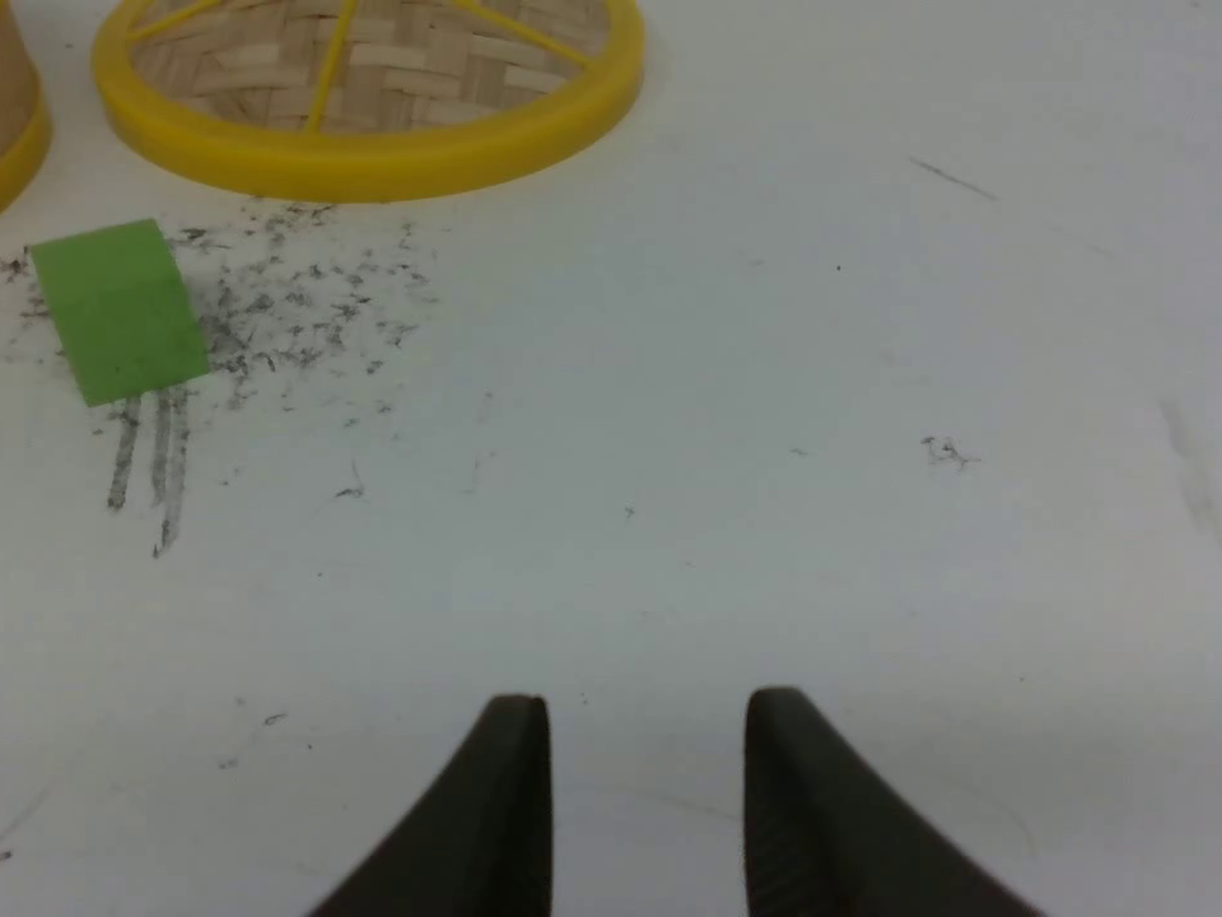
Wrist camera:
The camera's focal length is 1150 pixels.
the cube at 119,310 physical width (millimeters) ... 34
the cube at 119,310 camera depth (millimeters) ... 312
